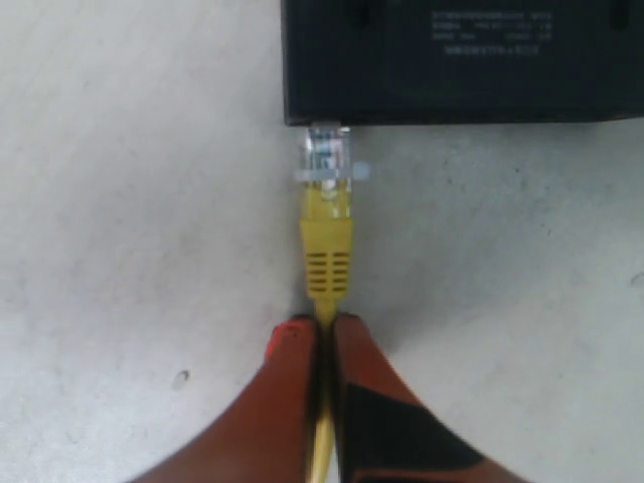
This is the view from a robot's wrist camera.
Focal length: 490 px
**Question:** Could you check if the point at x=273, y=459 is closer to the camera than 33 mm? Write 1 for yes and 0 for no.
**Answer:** 0

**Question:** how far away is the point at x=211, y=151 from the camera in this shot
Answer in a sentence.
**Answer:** The camera is 116 mm from the point at x=211, y=151.

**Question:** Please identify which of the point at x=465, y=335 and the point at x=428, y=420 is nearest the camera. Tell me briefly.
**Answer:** Looks like the point at x=428, y=420.

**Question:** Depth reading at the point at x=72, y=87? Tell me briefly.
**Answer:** Approximately 111 mm.

